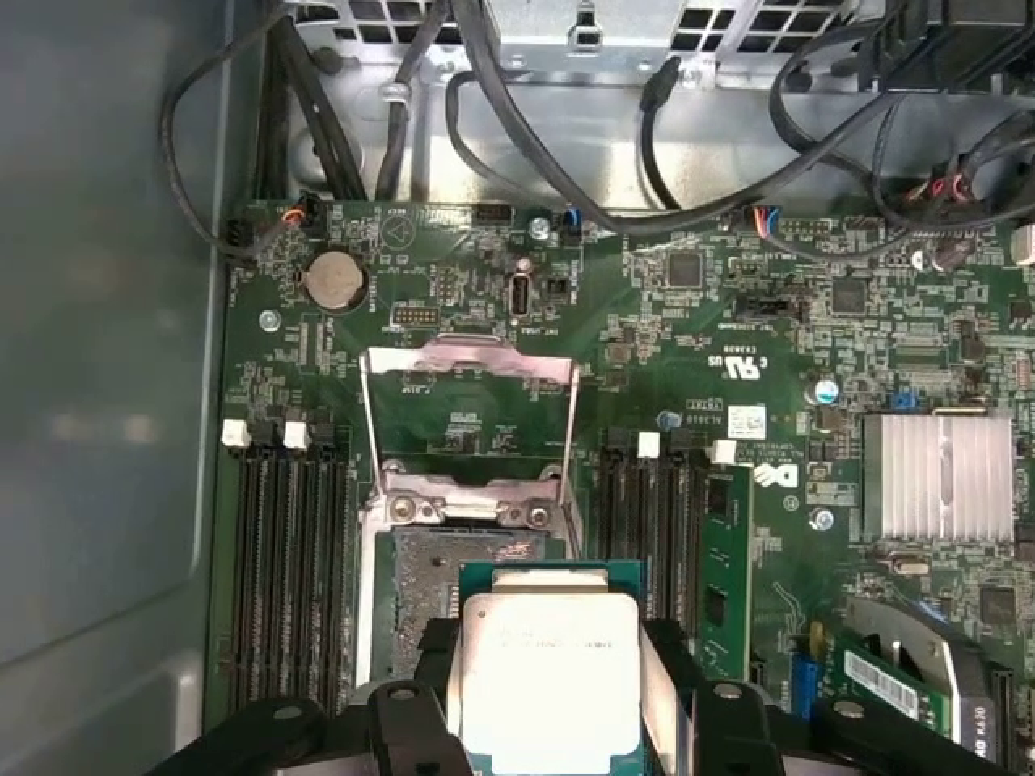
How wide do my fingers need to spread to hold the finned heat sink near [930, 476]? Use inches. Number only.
1.8
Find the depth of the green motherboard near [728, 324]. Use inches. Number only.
8.9
